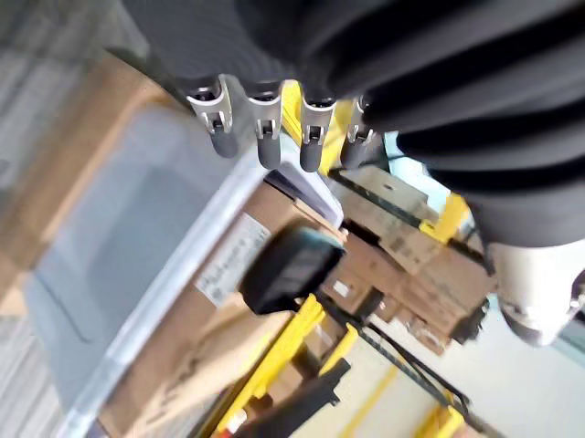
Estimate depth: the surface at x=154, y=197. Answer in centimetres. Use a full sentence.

Measured from the camera, the surface at x=154, y=197 is 38.3 centimetres away.

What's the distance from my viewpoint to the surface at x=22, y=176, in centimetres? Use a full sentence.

The estimated depth of the surface at x=22, y=176 from the camera is 48.7 centimetres.

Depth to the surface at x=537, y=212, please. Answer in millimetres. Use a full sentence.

The surface at x=537, y=212 has a depth from the camera of 87 millimetres.

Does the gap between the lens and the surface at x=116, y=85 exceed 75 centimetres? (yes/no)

no

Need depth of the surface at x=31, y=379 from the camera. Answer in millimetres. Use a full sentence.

The estimated depth of the surface at x=31, y=379 from the camera is 851 millimetres.

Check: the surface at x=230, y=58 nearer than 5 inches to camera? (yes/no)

yes

